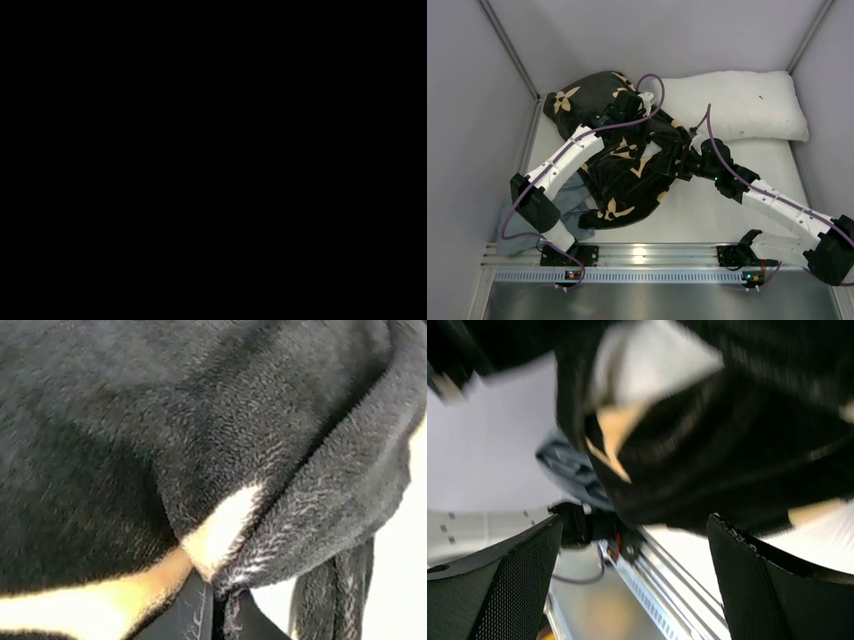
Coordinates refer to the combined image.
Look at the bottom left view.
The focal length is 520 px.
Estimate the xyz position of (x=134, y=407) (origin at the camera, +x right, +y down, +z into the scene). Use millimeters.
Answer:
(-22, -20, 147)

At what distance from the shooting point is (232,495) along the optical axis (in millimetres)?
133

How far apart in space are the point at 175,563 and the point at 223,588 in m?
0.027

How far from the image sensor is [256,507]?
5.16 inches

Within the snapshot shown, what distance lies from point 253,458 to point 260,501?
0.012 metres

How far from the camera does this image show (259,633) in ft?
0.306

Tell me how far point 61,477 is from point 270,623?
0.076m

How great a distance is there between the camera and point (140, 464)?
0.146m

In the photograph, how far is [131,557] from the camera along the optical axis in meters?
0.144

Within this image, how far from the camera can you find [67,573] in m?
0.141

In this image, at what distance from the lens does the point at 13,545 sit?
0.140m

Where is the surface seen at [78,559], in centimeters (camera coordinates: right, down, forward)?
(-3.8, 2.2, 14.2)

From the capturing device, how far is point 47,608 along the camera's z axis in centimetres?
14.0

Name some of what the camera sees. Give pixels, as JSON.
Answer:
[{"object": "pillowcase", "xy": [49, 395]}]

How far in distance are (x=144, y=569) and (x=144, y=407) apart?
46 millimetres
